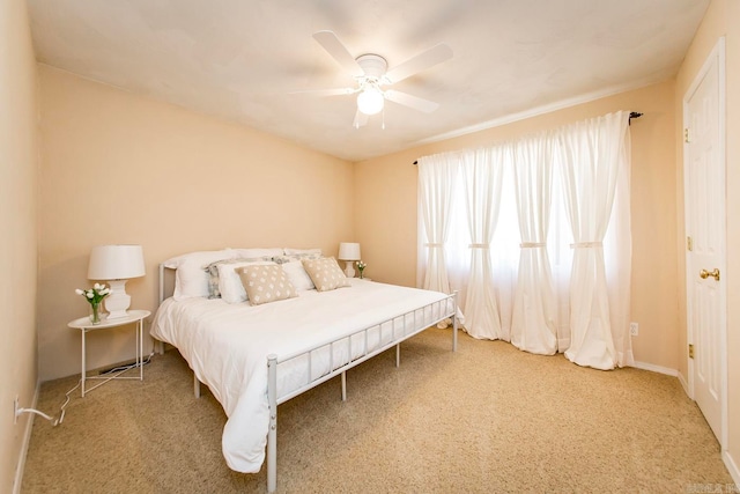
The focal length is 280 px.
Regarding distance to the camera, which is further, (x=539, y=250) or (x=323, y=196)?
(x=323, y=196)

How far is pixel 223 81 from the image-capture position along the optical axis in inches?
96.7

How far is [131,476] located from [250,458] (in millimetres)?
744

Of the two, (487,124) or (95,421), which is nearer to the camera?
(95,421)

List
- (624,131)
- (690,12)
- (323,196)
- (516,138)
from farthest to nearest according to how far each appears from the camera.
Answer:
(323,196)
(516,138)
(624,131)
(690,12)

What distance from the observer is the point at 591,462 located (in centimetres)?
151

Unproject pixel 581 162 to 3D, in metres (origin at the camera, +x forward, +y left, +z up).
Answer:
(2.75, -2.09, 0.84)

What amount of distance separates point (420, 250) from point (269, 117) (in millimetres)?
2537

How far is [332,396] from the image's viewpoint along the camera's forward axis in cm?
213

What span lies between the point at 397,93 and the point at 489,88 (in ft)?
3.27

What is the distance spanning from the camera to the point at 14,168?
1.38m

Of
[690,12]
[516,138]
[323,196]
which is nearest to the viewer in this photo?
[690,12]

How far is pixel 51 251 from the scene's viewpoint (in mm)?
2311

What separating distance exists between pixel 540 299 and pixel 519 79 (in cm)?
214

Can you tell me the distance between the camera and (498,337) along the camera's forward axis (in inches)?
129

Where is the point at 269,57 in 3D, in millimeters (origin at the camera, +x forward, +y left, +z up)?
(2117, 762, 1444)

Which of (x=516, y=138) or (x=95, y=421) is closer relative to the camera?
(x=95, y=421)

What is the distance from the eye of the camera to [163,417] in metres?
1.89

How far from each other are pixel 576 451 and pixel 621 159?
2475 mm

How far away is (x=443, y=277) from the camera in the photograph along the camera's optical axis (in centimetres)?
371

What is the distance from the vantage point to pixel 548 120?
9.87 ft

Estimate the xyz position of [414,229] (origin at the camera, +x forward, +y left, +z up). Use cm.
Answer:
(417, -67, 26)

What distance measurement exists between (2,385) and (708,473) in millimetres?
3293
